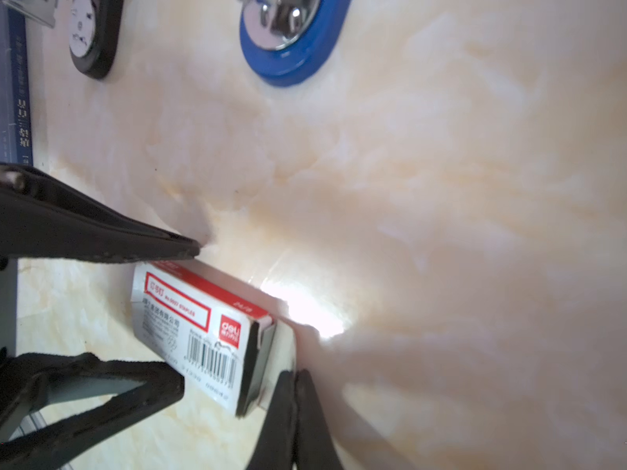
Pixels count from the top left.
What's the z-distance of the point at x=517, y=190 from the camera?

About 6.9 cm

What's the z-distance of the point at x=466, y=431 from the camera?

About 7.6 cm

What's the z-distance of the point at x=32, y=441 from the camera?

About 7.9 cm

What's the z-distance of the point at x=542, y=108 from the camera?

About 6.6 cm

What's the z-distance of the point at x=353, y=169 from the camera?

About 8.5 cm

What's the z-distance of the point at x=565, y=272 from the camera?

About 6.6 cm

